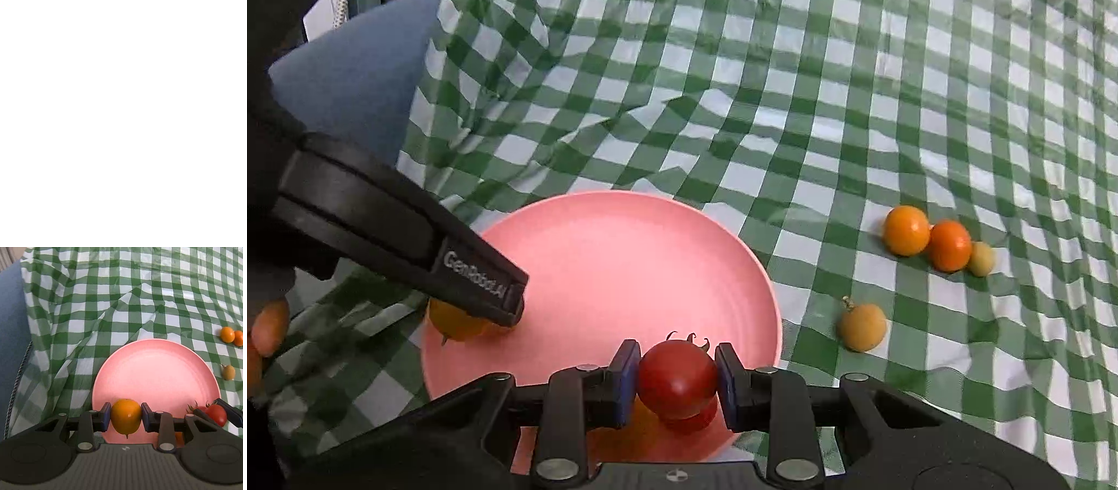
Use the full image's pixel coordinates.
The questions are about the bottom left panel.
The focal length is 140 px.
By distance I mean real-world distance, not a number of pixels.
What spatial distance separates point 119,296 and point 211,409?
30.4 centimetres

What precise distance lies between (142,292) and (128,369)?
0.22 metres

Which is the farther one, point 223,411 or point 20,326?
point 20,326

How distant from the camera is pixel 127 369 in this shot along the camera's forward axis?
21.6 centimetres

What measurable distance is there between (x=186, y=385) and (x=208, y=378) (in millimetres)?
42

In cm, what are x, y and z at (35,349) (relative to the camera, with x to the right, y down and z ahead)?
(-12.4, -2.7, 17.1)

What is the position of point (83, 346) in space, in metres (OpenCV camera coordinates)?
(-0.069, -0.041, 0.244)

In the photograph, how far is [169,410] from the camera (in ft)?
0.63

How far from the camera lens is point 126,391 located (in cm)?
20.3

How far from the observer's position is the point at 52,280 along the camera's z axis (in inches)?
9.18

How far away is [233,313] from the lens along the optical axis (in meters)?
0.30

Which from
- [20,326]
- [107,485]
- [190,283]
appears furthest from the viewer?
[190,283]

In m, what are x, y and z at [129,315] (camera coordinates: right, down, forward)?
(0.018, -0.114, 0.283)

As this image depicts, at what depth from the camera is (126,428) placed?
0.12 meters

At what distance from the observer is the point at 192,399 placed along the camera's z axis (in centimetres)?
19.6

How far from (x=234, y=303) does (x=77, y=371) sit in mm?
499

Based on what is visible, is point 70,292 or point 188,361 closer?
point 188,361

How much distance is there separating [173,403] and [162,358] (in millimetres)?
76

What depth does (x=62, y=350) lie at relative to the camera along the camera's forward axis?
0.23 metres

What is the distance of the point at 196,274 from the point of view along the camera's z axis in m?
0.31

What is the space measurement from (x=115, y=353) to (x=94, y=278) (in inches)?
9.41

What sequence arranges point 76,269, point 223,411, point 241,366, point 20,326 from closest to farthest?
point 223,411 < point 20,326 < point 241,366 < point 76,269

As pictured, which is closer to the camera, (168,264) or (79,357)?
(79,357)
